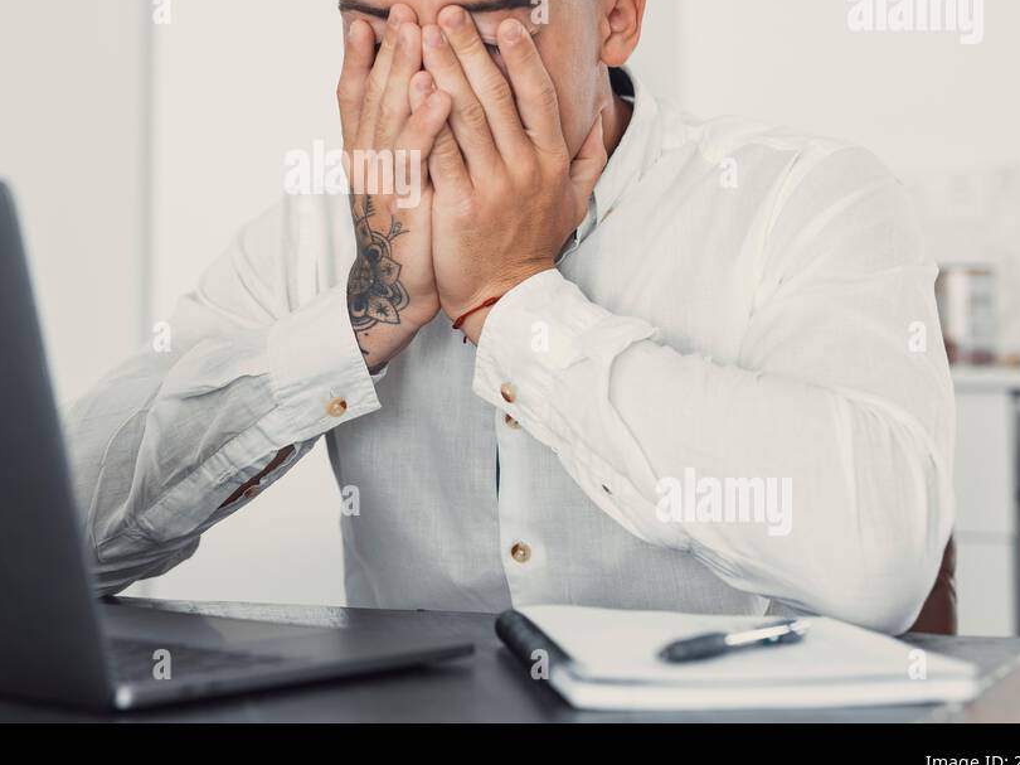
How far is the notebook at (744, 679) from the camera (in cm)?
60.5
